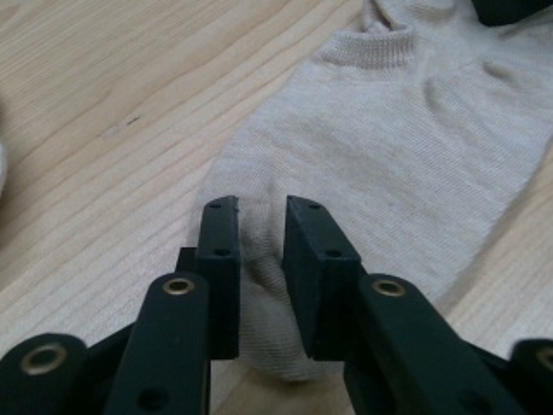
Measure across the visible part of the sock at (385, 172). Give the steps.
Physical span ~ 7.7 cm
Opposite edges: (267, 101), (487, 234)
Span in the image = sqrt((487 - 267)**2 + (234 - 101)**2) = 257 px
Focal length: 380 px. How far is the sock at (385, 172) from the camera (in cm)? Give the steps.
Distance from the camera = focal length * physical span / span in the image = 380 * 7.7 / 257 = 11.4 cm
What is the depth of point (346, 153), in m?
0.110
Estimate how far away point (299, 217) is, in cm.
8.9
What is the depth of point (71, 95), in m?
0.159
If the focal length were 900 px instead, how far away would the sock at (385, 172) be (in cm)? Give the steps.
Distance from the camera = focal length * physical span / span in the image = 900 * 7.7 / 257 = 27.0 cm
